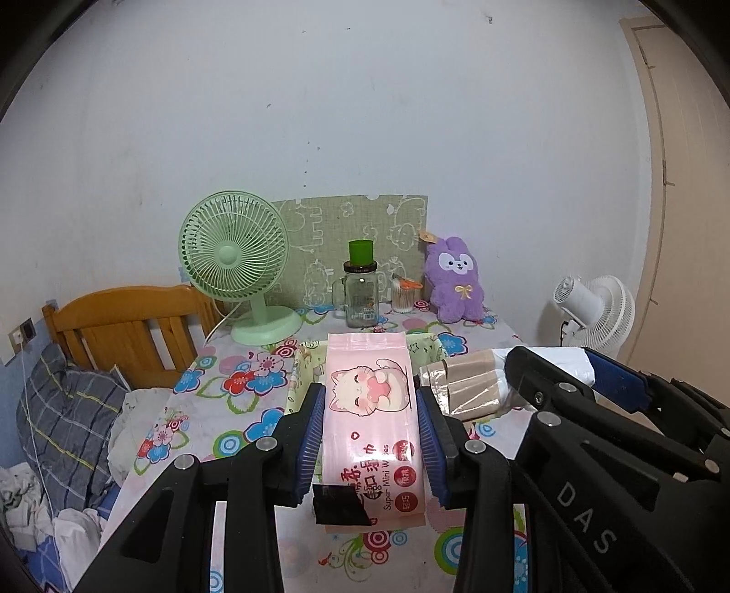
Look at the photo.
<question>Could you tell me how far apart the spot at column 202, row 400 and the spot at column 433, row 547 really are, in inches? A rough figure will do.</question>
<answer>16 inches</answer>
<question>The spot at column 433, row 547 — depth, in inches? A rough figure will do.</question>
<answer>8 inches</answer>
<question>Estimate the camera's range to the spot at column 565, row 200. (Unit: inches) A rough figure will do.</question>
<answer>27 inches</answer>
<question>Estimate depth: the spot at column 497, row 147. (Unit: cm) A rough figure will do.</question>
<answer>60 centimeters</answer>
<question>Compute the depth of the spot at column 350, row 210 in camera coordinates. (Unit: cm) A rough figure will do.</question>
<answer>65 centimeters</answer>
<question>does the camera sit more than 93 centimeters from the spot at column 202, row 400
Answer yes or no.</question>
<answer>No</answer>
